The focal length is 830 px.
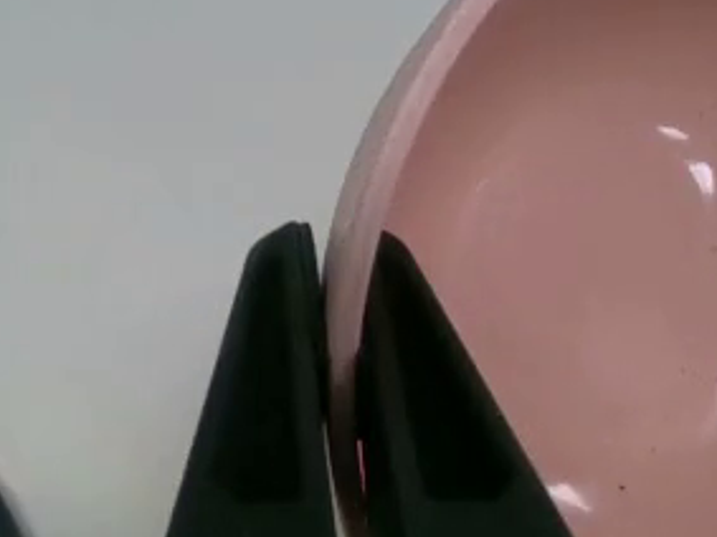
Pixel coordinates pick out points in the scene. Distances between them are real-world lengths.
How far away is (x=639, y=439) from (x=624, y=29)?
7.4cm

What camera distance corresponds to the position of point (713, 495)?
6.31 inches

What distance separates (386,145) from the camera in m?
0.099

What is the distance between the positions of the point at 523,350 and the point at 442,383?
0.064 m

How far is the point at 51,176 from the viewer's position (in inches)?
14.58

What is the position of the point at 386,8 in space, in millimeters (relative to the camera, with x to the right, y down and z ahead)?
(15, -151, 497)

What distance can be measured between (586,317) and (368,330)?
7.1 cm

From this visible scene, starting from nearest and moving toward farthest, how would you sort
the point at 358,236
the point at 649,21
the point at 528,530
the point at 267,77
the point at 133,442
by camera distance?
the point at 528,530 < the point at 358,236 < the point at 649,21 < the point at 133,442 < the point at 267,77

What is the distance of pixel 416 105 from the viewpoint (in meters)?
0.100

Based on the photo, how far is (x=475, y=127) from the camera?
14.0cm

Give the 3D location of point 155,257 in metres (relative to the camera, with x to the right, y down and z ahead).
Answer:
(-0.089, -0.005, 0.358)

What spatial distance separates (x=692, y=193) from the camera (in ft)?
0.525

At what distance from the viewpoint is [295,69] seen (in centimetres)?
44.9

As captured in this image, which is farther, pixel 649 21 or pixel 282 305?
pixel 649 21

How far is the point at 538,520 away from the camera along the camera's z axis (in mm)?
77

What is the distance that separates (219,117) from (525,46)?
298mm

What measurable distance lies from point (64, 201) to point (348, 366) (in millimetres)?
298

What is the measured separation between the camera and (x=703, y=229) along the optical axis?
0.161m

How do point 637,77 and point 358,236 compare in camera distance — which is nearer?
point 358,236

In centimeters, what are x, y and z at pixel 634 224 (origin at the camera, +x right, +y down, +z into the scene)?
(5.0, -0.8, 15.8)

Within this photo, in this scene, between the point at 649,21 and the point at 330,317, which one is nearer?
the point at 330,317

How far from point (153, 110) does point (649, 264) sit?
0.995 ft

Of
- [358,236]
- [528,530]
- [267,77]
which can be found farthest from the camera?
[267,77]
